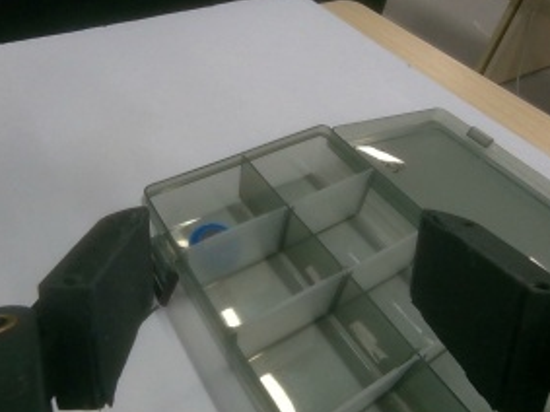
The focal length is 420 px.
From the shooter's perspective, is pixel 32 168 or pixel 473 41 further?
pixel 473 41

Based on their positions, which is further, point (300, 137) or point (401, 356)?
point (300, 137)

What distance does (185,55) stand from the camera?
1.321 ft

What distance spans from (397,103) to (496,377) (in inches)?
13.53

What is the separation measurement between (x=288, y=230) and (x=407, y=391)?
0.325 feet

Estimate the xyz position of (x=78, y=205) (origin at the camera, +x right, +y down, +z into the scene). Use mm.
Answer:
(-128, -1, 266)

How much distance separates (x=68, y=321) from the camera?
0.063 m

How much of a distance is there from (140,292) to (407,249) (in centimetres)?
18.1

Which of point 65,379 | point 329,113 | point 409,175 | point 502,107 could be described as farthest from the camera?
point 502,107

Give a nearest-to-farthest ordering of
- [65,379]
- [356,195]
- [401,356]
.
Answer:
1. [65,379]
2. [401,356]
3. [356,195]

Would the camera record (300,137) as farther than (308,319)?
Yes

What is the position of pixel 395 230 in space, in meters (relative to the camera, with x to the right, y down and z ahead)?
(0.074, 0.015, 0.267)

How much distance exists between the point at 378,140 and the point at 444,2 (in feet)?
7.482

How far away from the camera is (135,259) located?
81mm

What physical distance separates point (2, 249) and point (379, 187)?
228 mm

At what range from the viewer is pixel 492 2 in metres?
2.271

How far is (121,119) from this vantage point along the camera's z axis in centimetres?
32.9

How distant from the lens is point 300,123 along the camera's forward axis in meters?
0.352

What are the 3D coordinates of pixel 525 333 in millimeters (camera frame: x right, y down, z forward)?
(40, 20, 70)

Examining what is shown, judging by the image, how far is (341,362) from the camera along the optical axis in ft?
0.714

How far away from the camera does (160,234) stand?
0.213 metres

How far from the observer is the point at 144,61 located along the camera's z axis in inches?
15.33

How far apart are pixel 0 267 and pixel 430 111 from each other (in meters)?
0.330
